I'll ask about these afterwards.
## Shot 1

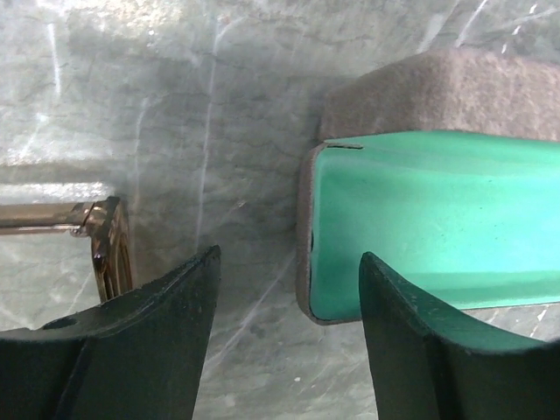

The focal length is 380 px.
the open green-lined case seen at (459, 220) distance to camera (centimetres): 17
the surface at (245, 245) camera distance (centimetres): 16
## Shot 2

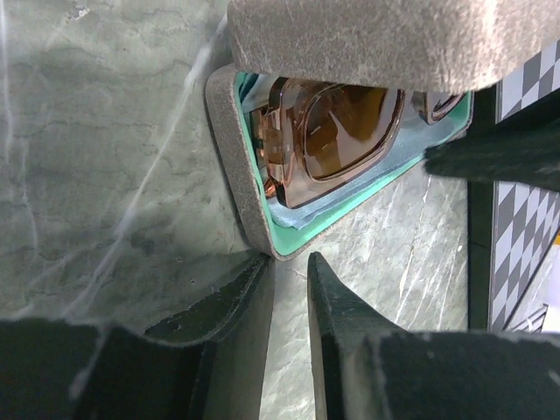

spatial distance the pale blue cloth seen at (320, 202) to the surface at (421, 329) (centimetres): 20
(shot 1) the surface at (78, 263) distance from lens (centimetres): 14
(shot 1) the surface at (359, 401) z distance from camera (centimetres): 21
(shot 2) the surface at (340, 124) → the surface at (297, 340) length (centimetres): 11
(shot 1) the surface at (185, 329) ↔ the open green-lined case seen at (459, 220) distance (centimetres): 13
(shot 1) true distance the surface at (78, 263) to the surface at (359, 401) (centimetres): 16
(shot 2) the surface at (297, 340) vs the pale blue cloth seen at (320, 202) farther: surface at (297, 340)
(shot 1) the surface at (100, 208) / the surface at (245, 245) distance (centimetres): 6
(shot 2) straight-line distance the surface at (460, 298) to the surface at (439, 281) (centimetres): 6
